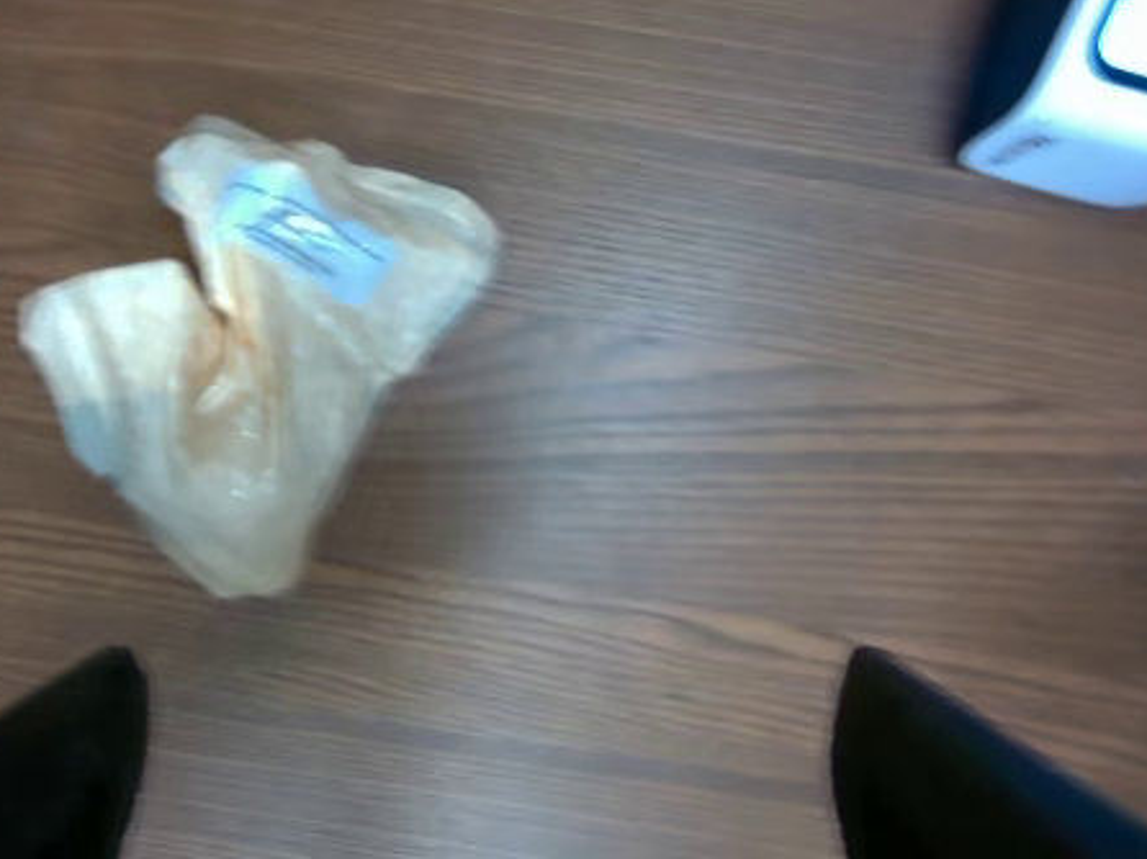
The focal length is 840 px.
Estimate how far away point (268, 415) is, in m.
0.324
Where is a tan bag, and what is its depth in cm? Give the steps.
Position in the image: (222, 392)
Endpoints: (123, 498), (341, 155)
Apparent span = sqrt((341 - 123)^2 + (498 - 155)^2) = 406 px
Actual span: about 16.2 cm
Distance from the camera = focal length * actual span / apparent span = 840 * 16.2 / 406 = 33.5 cm
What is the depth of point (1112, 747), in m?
0.391
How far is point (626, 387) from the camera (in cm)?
38.0
